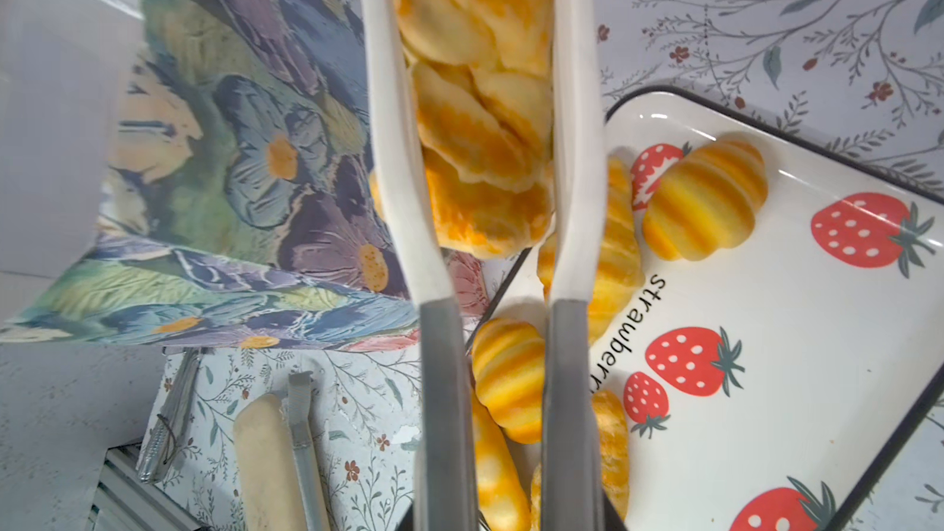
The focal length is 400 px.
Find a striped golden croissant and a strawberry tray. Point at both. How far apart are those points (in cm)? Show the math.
Striped golden croissant: pixel (709, 199), depth ≈ 25.8 cm
Strawberry tray: pixel (780, 354), depth ≈ 27.1 cm
Offset in the image plane ≈ 11.1 cm
Depth offset = 27.1 - 25.8 = 1.3 cm
Total distance = sqrt(offset in the image plane^2 + depth offset^2) = sqrt(11.1^2 + 1.3^2) = 11.2 cm
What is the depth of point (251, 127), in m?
0.17
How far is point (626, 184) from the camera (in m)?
0.31
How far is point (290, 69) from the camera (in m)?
0.19
